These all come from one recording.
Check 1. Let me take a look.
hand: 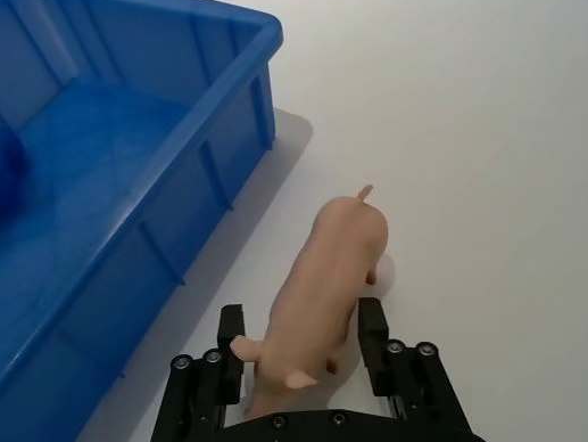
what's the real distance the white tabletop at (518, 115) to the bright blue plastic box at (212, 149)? 18.5 cm
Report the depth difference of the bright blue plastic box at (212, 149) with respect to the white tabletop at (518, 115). -6.8 cm
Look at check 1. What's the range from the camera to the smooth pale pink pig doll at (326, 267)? 16.1 cm
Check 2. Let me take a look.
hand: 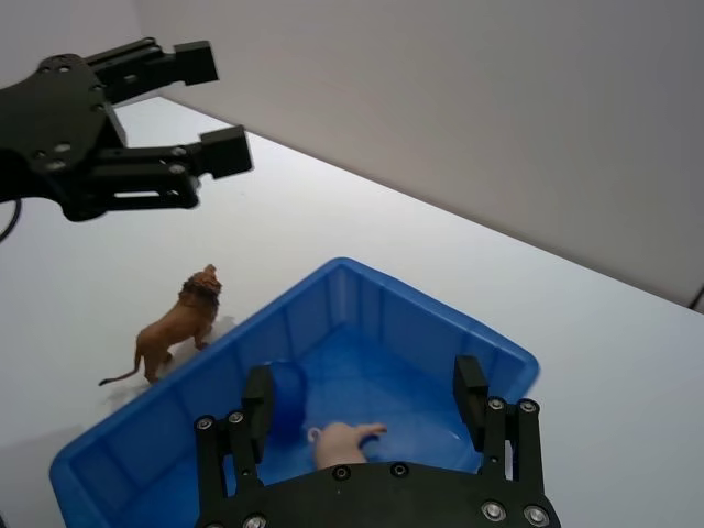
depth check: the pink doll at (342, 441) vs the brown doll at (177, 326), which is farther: the brown doll
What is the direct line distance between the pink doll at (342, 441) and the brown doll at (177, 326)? 16.1 cm
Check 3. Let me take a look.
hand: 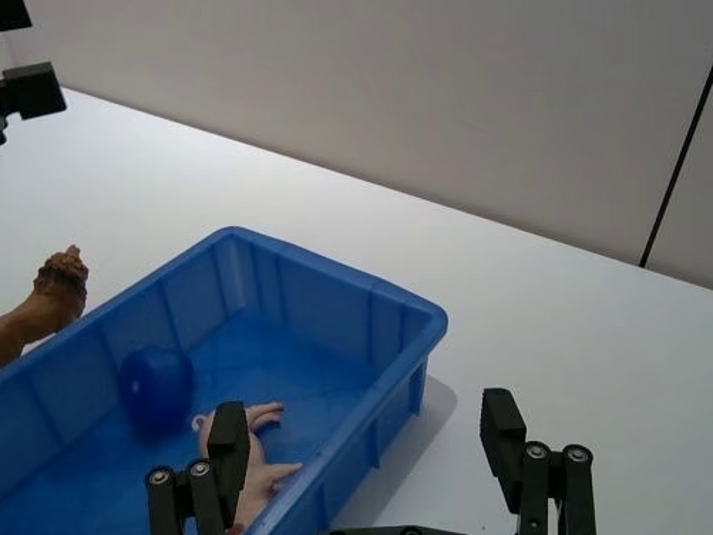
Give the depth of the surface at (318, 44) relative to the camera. 55.9 cm
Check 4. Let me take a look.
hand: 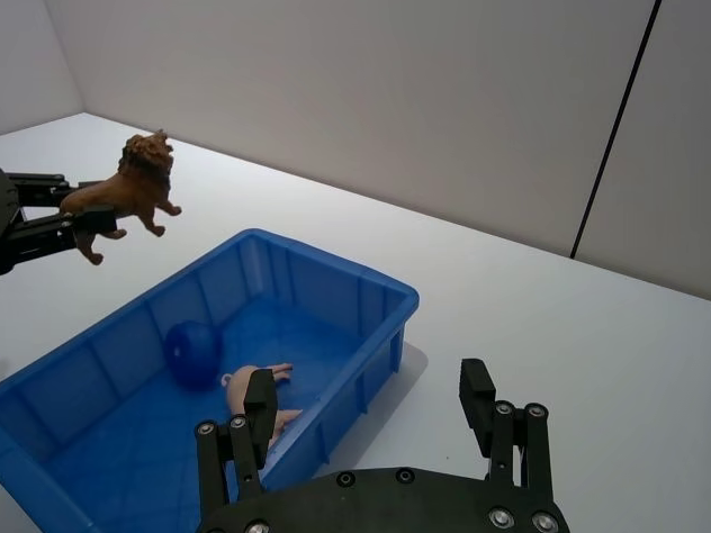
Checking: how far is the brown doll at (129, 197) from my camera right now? 30.7 cm
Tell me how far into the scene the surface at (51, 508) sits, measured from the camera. 21.0 cm
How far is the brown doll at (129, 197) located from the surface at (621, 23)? 40.9 cm
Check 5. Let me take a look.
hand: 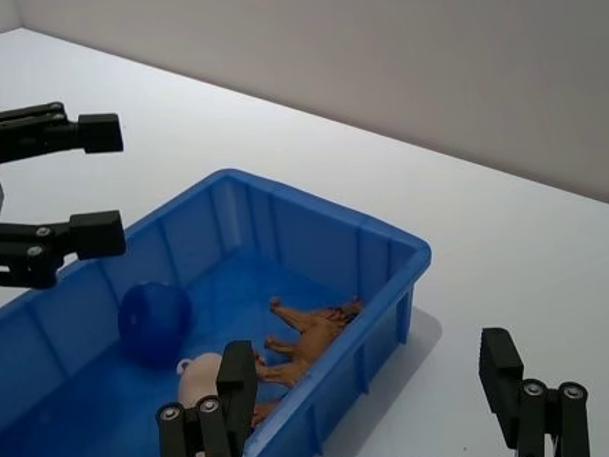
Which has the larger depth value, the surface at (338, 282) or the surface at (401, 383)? the surface at (338, 282)
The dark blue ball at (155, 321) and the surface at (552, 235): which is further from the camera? the surface at (552, 235)
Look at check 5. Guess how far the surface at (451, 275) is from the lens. 40.7 cm
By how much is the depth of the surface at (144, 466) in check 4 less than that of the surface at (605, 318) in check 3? 12.8 cm
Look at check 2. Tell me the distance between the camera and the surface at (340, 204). 56.4 cm
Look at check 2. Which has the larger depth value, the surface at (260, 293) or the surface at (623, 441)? the surface at (260, 293)
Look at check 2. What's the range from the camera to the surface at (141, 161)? 16.6 cm
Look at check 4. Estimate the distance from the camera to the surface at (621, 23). 36.1 cm
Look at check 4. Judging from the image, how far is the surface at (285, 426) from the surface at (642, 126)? 39.0 cm
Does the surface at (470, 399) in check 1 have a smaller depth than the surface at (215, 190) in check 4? yes
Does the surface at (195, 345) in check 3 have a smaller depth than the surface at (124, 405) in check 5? no
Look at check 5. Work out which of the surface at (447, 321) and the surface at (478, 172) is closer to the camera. the surface at (447, 321)
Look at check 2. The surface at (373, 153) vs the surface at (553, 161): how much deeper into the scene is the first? 15.7 cm
